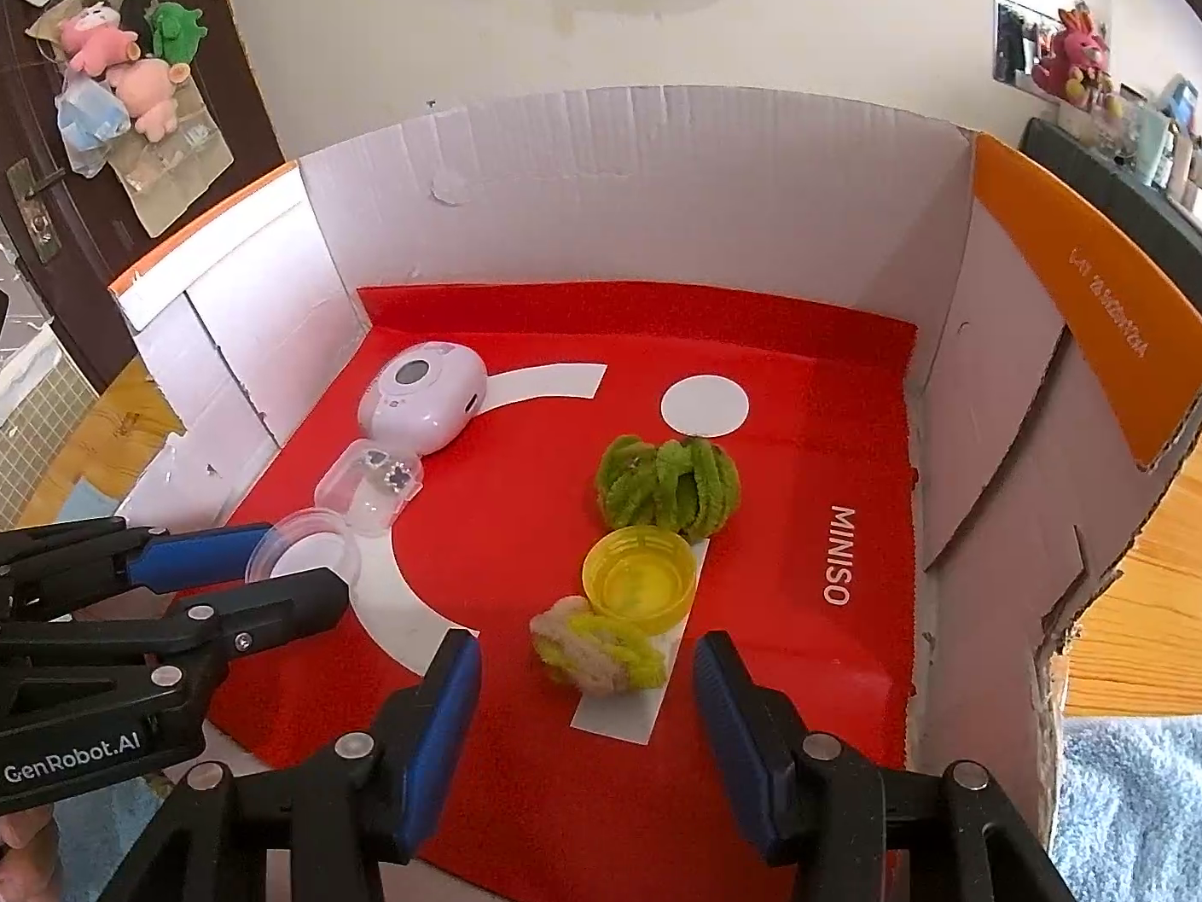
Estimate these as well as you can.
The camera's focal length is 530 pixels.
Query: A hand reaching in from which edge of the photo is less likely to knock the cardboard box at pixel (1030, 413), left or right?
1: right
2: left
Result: 2
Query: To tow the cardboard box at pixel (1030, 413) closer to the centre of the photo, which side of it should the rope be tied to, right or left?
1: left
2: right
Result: 1
